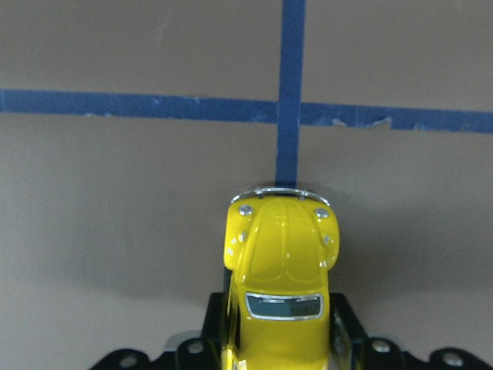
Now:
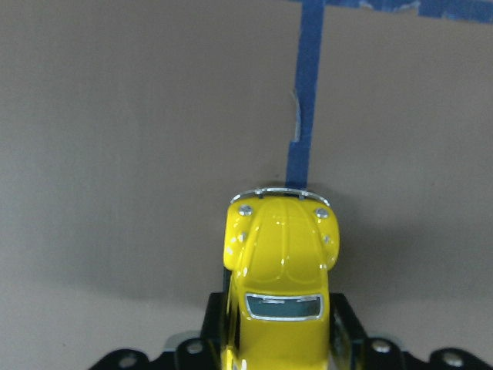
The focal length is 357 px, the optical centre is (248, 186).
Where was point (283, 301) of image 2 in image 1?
moved
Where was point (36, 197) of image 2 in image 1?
[30, 317]
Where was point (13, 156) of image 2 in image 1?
[6, 281]
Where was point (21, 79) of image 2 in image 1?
[10, 209]
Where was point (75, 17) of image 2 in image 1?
[59, 148]
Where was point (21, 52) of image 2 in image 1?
[8, 184]
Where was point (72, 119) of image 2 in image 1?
[61, 243]
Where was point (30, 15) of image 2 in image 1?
[15, 149]
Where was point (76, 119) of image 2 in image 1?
[65, 243]
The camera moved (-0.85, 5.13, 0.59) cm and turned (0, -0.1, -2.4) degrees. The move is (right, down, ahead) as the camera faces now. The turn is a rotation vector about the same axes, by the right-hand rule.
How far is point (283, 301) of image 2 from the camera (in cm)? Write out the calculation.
In image 1: it moved, so can't triangulate
Depth by eye ≈ 13.3 cm
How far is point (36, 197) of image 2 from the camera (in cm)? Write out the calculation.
In image 1: (30, 317)
Lens distortion: small
Corrected for the turn = (30, 317) rotated by (0, 0.1, 2.4) degrees = (26, 308)
Disparity in y = 308 - 197 = 111 px
Pixels from centre = 308 - 186 = 122 px
Depth = (focal length × move down - pixels from centre × move ahead) / disparity = (357 × 5.13 - 122 × 0.59) / 111 = (1831.41 - 71.98) / 111 = 1759.43 / 111 = 15.9 cm
